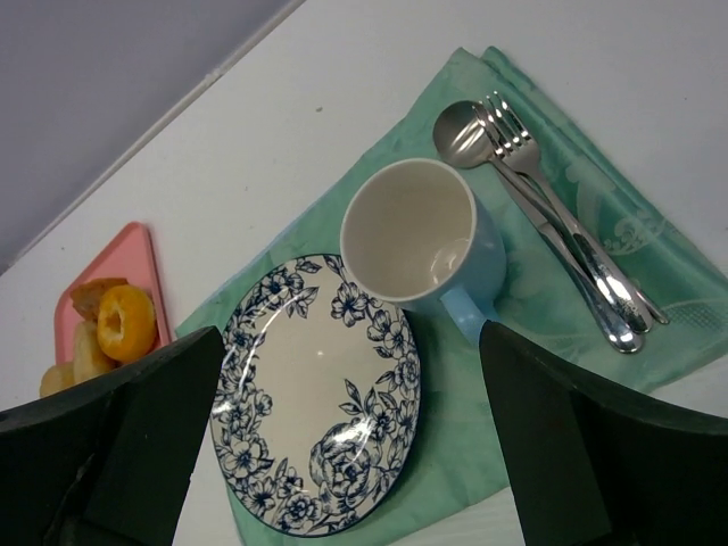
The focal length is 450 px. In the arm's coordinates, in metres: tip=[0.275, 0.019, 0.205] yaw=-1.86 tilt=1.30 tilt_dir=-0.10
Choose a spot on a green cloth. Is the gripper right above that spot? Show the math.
Green cloth: at (453, 469)
Going straight down, the gripper lands at: (511, 387)
Offset right in the picture ~ -0.046 m
Offset up in the picture ~ -0.049 m
Picture right, in the arm's axes = (cos(yaw), sin(yaw)) = (cos(-1.86), sin(-1.86)) = (-0.285, -0.958)
Picture up, in the arm's axes = (-sin(yaw), cos(yaw)) = (0.958, -0.285)
Move = offset right * picture right + offset up * picture up = -0.046 * (-0.285, -0.958) + (-0.049) * (0.958, -0.285) = (-0.034, 0.058) m
Goal = tip + move = (0.275, 0.019) + (-0.034, 0.058) = (0.241, 0.077) m
Distance to move = sqrt((-0.034)**2 + 0.058**2) = 0.067 m
Lined up (within 0.02 m)? 0.067 >= 0.02, so no
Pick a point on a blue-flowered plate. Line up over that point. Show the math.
Blue-flowered plate: at (316, 406)
Going straight down, the gripper lands at: (511, 387)
Offset right in the picture ~ -0.155 m
Offset up in the picture ~ -0.003 m
Picture right, in the arm's axes = (cos(yaw), sin(yaw)) = (cos(-1.86), sin(-1.86)) = (-0.285, -0.958)
Picture up, in the arm's axes = (-sin(yaw), cos(yaw)) = (0.958, -0.285)
Move = offset right * picture right + offset up * picture up = -0.155 * (-0.285, -0.958) + (-0.003) * (0.958, -0.285) = (0.041, 0.149) m
Goal = tip + move = (0.275, 0.019) + (0.041, 0.149) = (0.316, 0.168) m
Distance to move = sqrt(0.041**2 + 0.149**2) = 0.155 m
Lined up to begin with (within 0.02 m)? 0.155 >= 0.02, so no
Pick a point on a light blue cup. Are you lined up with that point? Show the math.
Light blue cup: at (421, 241)
Going straight down, the gripper lands at: (511, 387)
Offset right in the picture ~ -0.035 m
Offset up in the picture ~ 0.093 m
Picture right, in the arm's axes = (cos(yaw), sin(yaw)) = (cos(-1.86), sin(-1.86)) = (-0.285, -0.958)
Picture up, in the arm's axes = (-sin(yaw), cos(yaw)) = (0.958, -0.285)
Move = offset right * picture right + offset up * picture up = -0.035 * (-0.285, -0.958) + 0.093 * (0.958, -0.285) = (0.099, 0.007) m
Goal = tip + move = (0.275, 0.019) + (0.099, 0.007) = (0.374, 0.026) m
Distance to move = sqrt(0.099**2 + 0.007**2) = 0.099 m
Lined up (within 0.02 m)? 0.099 >= 0.02, so no
